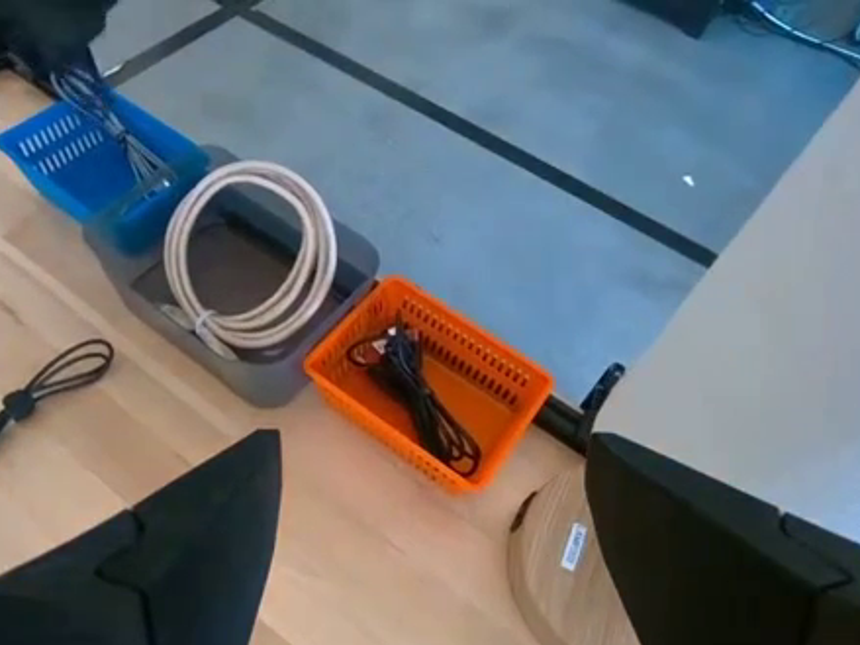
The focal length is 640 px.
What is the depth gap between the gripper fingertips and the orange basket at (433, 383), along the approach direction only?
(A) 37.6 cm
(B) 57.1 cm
A
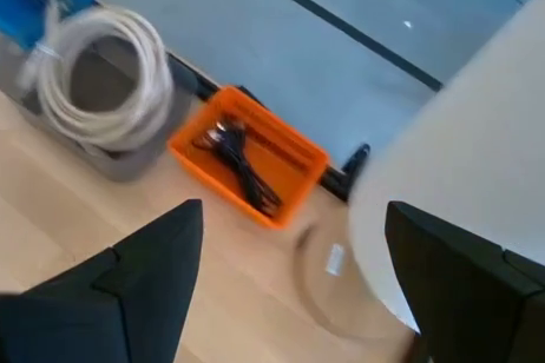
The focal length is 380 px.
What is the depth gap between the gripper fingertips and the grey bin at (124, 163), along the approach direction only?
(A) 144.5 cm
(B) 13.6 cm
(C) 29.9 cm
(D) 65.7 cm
C
